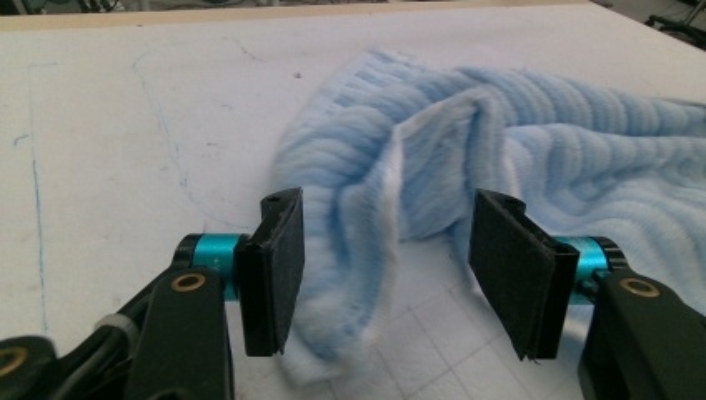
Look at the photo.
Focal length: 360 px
Out of the surface at column 492, row 129 and the cloth at column 367, row 242, closest to the camera is the cloth at column 367, row 242.
From the lens, the surface at column 32, row 240 is about 0.129 m away.
Between the surface at column 322, row 310 and the surface at column 618, row 370, the lens is nearest to the surface at column 618, row 370.
